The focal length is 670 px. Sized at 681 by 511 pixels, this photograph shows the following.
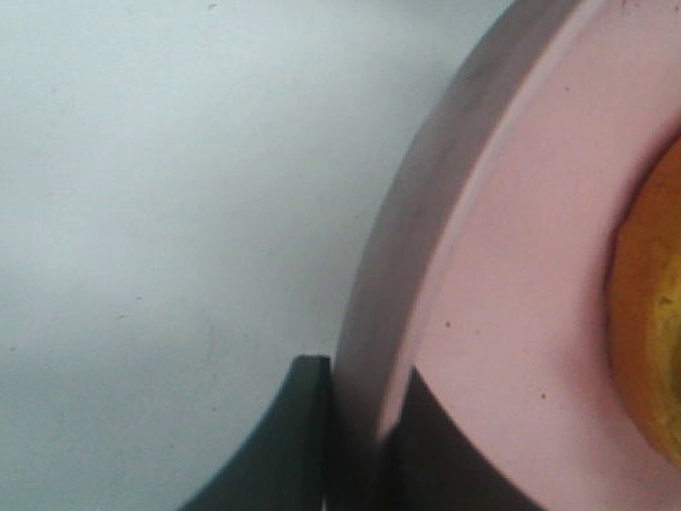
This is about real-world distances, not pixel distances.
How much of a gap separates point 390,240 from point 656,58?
0.075m

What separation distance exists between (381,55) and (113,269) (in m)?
0.124

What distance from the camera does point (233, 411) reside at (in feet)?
0.829

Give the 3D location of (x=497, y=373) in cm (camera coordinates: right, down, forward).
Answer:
(3.2, 2.4, 13.8)

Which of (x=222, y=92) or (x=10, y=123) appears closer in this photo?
(x=10, y=123)

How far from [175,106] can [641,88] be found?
139 mm

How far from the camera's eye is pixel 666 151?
0.145 metres

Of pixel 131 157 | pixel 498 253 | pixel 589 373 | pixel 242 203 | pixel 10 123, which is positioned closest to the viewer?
pixel 498 253

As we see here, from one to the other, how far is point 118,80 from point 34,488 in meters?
0.132

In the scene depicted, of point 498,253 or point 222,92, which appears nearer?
point 498,253

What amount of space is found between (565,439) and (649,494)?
31 millimetres

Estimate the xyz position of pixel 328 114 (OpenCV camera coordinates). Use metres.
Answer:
(-0.004, -0.052, 0.244)

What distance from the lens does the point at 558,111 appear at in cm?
12.7

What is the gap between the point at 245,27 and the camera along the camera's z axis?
21.9cm

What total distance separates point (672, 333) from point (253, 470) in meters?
0.095

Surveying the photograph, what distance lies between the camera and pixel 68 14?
0.190 meters

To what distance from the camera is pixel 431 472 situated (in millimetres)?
80

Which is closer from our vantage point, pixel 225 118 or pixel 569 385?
pixel 569 385

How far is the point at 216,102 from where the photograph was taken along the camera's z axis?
22.0 cm

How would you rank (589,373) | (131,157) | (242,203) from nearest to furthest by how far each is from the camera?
(589,373) < (131,157) < (242,203)

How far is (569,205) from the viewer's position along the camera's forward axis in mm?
137

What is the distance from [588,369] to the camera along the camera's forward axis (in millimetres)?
152

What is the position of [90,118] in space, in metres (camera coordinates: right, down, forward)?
(-0.075, -0.041, 0.200)
